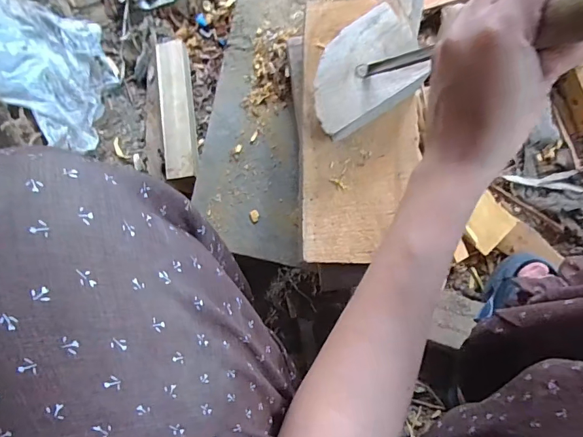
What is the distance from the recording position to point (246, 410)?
0.23 meters

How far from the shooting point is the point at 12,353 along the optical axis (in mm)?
140

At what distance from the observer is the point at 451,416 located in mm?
409

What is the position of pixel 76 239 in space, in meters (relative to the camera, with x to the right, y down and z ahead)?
(-0.083, 0.008, 0.150)

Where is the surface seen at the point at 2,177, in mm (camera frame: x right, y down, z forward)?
(-115, -16, 155)

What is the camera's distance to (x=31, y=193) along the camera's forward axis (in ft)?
0.49

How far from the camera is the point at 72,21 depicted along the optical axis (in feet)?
2.08

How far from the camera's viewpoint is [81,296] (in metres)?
0.15

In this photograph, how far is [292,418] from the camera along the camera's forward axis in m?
0.27

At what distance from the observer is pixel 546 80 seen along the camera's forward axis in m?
0.25

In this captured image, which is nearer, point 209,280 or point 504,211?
point 209,280

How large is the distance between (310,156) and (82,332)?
1.041 ft

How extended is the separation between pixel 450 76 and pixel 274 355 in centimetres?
20.9

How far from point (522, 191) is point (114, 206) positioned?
2.121 ft

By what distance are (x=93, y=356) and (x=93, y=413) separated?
1.03 inches

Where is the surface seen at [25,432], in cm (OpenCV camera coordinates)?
(-10.7, 8.6, 15.0)

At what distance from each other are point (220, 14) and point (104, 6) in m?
0.19

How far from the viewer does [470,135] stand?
26.2cm

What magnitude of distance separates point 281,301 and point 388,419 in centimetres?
35.3

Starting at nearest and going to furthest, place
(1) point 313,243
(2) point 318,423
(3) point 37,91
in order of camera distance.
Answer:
(2) point 318,423, (1) point 313,243, (3) point 37,91

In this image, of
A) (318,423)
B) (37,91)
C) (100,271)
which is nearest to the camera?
(100,271)

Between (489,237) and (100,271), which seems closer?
(100,271)
